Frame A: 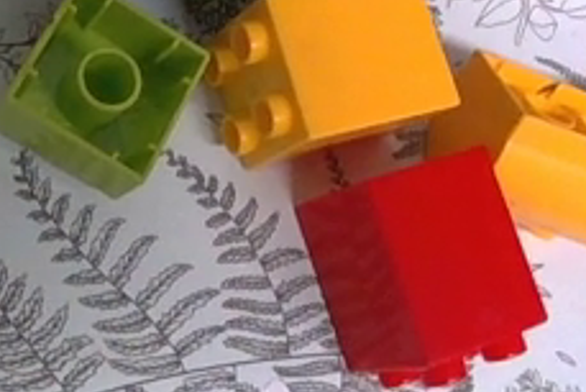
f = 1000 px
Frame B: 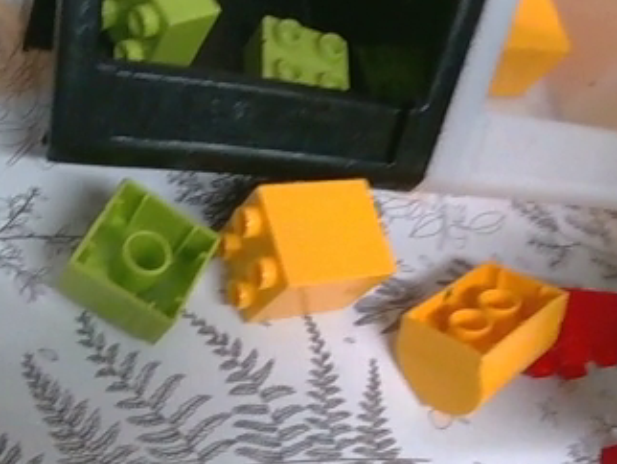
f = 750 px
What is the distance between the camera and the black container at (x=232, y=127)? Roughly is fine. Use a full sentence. The black container at (x=232, y=127) is at a depth of 211 mm.
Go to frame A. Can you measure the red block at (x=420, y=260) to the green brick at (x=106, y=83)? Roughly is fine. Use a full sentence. The segment joining the red block at (x=420, y=260) and the green brick at (x=106, y=83) has a length of 72 mm.
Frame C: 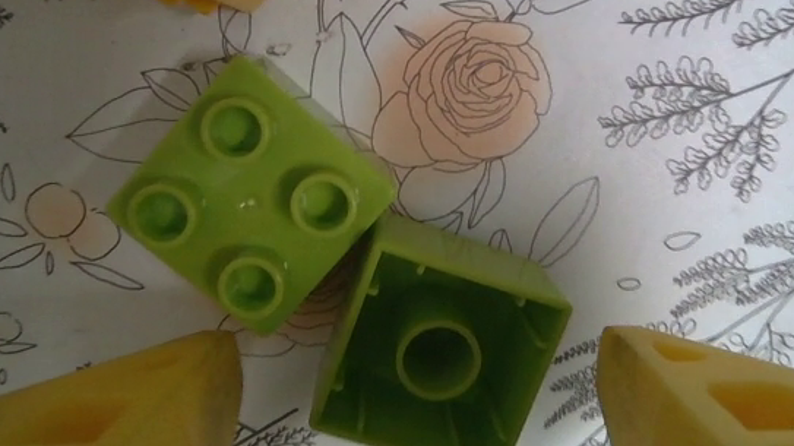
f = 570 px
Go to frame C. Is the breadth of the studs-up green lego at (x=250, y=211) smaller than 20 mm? No
